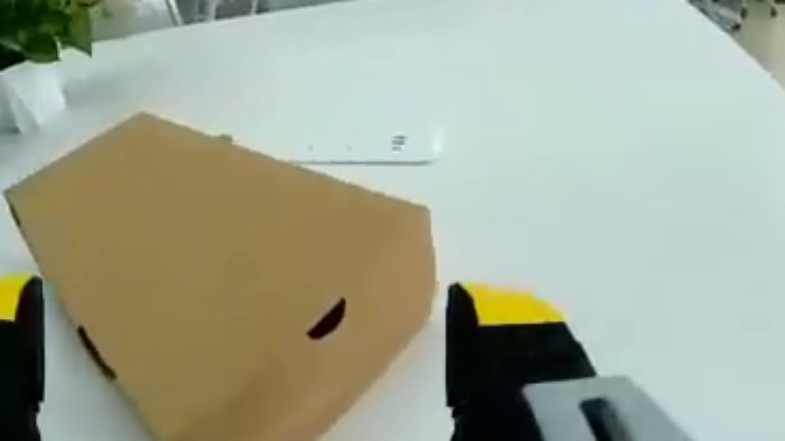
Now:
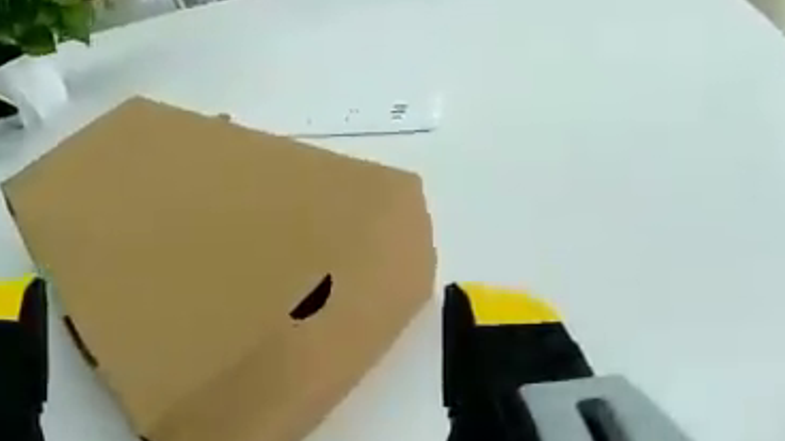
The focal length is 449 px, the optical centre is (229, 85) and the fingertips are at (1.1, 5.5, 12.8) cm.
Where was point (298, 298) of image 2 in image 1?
[314, 318]
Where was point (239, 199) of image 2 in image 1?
[253, 222]
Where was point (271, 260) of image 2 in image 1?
[284, 285]
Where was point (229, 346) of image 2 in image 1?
[247, 362]
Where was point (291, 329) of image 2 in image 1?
[306, 347]
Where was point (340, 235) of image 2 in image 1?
[350, 263]
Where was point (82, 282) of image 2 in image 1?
[92, 293]
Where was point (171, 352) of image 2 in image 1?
[190, 366]
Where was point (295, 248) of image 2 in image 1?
[307, 273]
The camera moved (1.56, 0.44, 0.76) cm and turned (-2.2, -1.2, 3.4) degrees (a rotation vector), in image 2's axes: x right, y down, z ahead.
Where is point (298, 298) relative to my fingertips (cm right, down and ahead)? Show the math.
Same point in image 1: (314, 318)
Lens distortion: too large to triangulate
Depth by eye ≈ 15.1 cm
Right of the camera ≈ 2.5 cm
Down from the camera ≈ 7.8 cm
From the fingertips = (right, down, depth) - fingertips = (2.5, 7.8, 15.1) - (1.1, 5.5, 12.8) = (1.4, 2.3, 2.3) cm
Is that point where the fingertips would close? no
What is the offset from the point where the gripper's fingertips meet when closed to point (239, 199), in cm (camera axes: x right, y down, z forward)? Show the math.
Same point in image 1: (253, 222)
Lens distortion: small
With the camera's turn undone = (253, 222) rotated by (2.2, 1.2, -3.4) degrees = (270, 202)
Parallax in x = 270 - 239 = 31 px
Pixels from centre = 270 - 229 = 41 px
Depth = (focal length · move right - pixels from centre · move ahead) / parallax = (449 · 1.56 - 41 · 0.76) / 31 = (700.44 - 31.16) / 31 = 669.28 / 31 = 21.6 cm
Right of the camera = (x - centre x) · depth / focal length = (239 - 229) · 21.6 / 449 = 0.5 cm
Down from the camera = (y - centre y) · depth / focal length = (199 - 85) · 21.6 / 449 = 5.5 cm
From the fingertips = (right, down, depth) - fingertips = (0.5, 5.5, 21.6) - (1.1, 5.5, 12.8) = (-0.6, 0.0, 8.8) cm
Is that point where the fingertips would close? no
